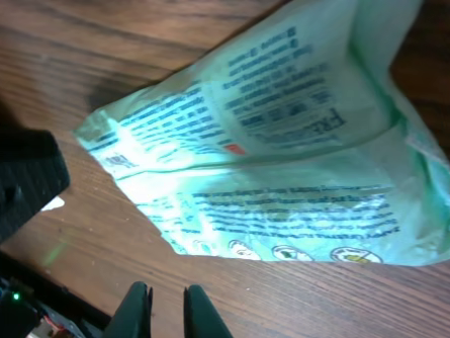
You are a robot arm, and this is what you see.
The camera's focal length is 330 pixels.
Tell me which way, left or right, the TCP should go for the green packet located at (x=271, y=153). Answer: right
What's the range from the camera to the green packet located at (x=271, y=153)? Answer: around 7.9 cm
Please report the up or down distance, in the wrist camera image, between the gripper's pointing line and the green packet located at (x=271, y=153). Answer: up 4.4 cm
